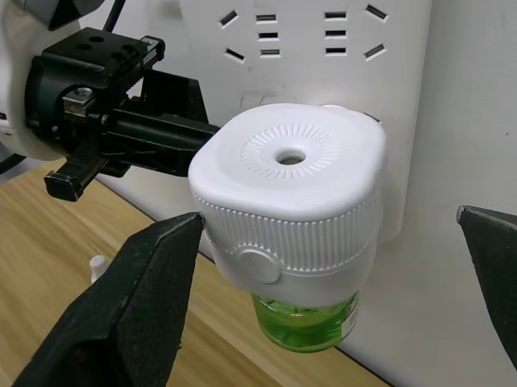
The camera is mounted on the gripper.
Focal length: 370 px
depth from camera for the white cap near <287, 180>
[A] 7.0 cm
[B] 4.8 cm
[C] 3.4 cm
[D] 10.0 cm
D
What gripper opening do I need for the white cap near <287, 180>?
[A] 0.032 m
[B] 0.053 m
B
